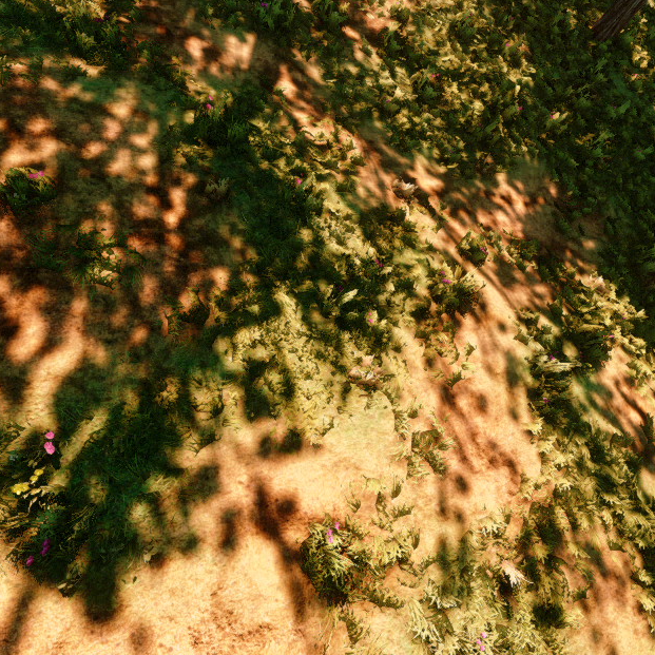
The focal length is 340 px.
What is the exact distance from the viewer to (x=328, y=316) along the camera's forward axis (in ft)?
13.9

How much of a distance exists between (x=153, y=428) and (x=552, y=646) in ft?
15.0

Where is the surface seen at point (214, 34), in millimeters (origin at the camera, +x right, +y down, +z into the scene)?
(-1908, -4959, 5687)

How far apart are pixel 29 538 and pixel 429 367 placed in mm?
4208

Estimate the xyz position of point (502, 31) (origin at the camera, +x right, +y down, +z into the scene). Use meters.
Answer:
(4.16, -7.03, 7.98)

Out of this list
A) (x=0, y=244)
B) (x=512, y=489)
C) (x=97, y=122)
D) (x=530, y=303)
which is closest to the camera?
(x=0, y=244)

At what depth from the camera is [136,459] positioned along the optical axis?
3026 mm

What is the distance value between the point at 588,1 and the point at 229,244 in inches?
466

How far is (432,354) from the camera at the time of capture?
14.4 ft

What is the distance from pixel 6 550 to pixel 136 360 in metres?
1.68

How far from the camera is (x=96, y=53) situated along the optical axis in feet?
15.4

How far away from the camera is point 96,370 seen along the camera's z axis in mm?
3245

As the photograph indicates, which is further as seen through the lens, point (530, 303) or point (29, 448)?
point (530, 303)

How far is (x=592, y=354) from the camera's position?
16.9 ft

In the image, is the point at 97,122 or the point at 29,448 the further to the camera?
the point at 97,122

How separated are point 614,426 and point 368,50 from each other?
7.89m

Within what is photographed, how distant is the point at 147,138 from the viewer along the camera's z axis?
446 cm

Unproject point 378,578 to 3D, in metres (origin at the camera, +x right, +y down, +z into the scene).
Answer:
(0.48, 2.36, 3.19)

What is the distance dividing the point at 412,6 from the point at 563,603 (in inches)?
423

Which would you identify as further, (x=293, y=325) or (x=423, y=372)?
(x=423, y=372)

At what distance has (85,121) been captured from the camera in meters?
4.28

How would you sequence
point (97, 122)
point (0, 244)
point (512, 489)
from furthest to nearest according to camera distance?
point (97, 122) > point (512, 489) > point (0, 244)

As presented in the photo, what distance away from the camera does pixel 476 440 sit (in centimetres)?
413
